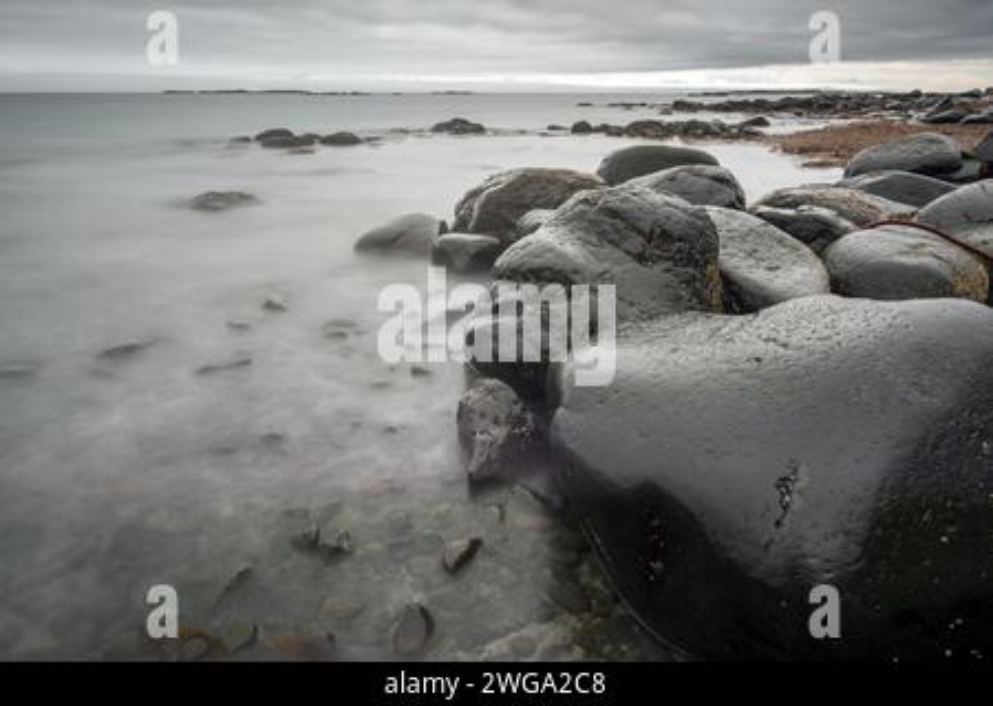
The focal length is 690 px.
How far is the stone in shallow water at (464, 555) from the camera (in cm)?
290.0
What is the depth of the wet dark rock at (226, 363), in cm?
478.5
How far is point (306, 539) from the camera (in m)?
2.966
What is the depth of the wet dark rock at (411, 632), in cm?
252.5
